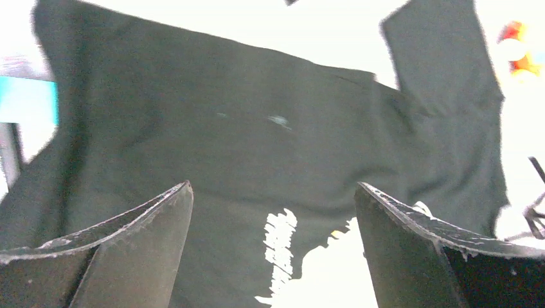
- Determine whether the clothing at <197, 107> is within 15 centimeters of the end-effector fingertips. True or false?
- true
